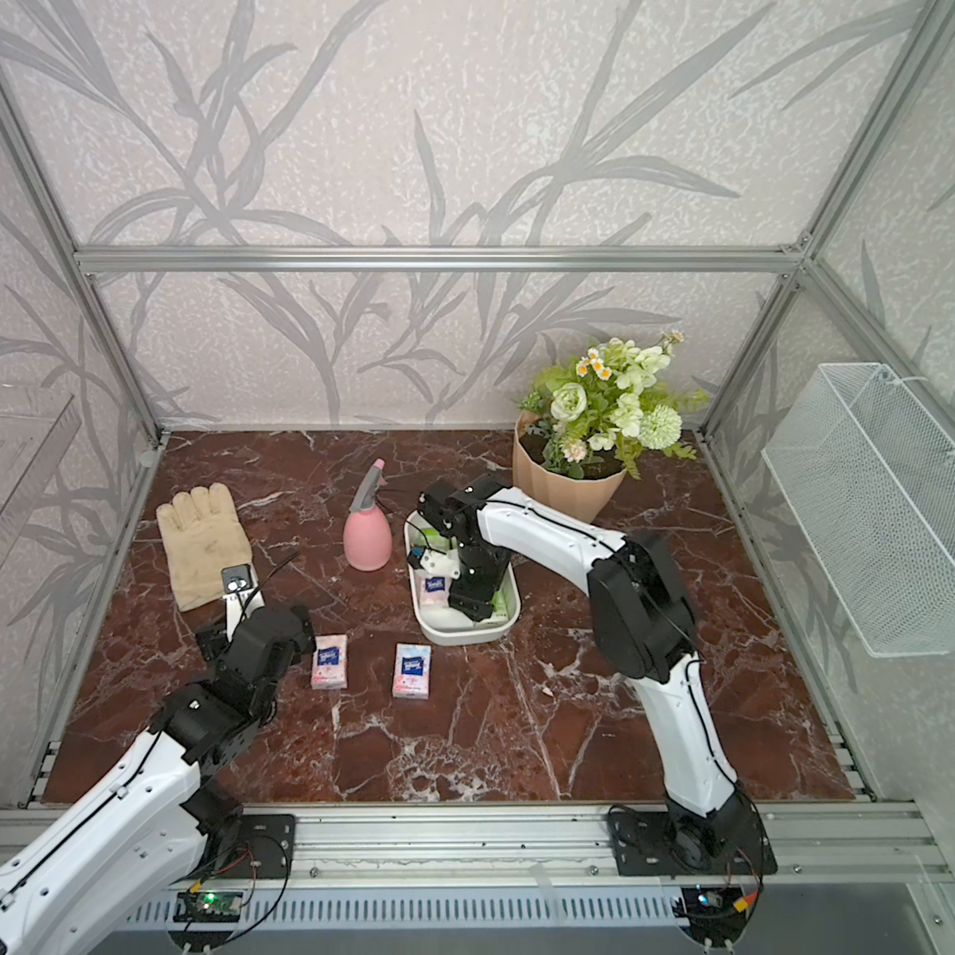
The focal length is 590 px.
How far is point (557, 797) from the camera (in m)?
0.790
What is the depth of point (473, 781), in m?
0.802
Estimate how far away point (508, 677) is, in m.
0.897
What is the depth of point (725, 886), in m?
0.732
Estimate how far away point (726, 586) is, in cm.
99.9
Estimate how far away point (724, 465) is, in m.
1.228
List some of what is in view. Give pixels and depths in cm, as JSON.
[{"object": "right circuit board with wires", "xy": [712, 914], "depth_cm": 73.5}, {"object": "aluminium cage frame", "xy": [687, 849], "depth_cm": 66.5}]
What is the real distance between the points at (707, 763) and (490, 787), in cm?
29.4
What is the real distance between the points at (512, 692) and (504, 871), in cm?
22.7
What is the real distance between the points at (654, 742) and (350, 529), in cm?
52.5
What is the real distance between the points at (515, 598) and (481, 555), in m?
0.155
